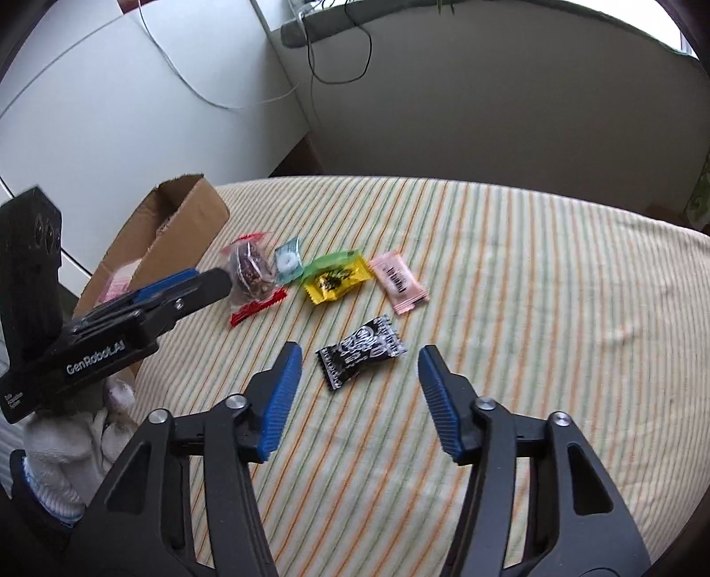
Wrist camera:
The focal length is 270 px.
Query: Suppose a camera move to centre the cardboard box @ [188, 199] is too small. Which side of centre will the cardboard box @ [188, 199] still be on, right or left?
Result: left
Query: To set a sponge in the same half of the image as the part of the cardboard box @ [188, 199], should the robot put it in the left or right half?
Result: left
